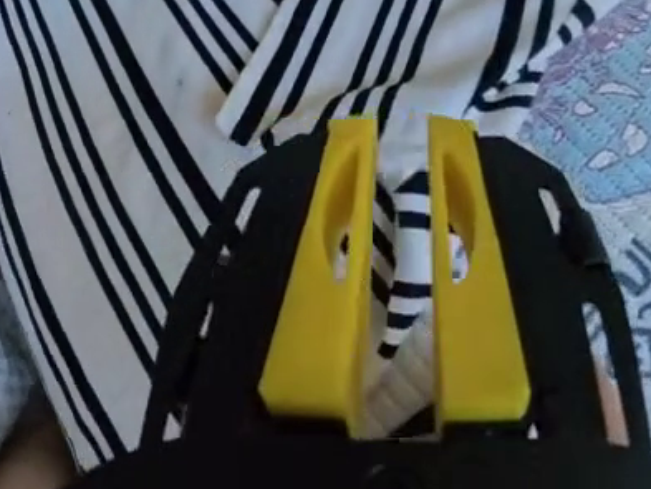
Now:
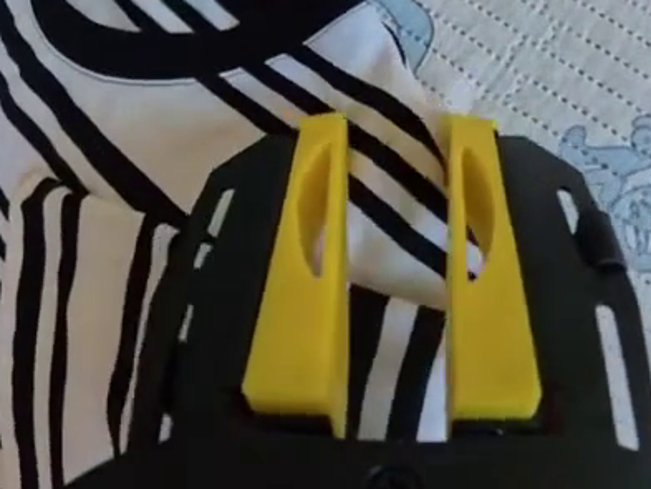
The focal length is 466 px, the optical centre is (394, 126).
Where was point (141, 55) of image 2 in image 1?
out of view
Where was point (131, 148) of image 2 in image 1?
out of view
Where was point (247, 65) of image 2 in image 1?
out of view
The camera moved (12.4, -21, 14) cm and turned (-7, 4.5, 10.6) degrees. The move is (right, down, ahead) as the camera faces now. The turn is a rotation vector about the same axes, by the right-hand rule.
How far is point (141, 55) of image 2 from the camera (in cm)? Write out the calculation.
Match in image 1: out of view, so can't triangulate
Depth ≈ 16.8 cm
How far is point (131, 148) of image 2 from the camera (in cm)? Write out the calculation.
Match in image 1: out of view, so can't triangulate
Depth ≈ 15.9 cm
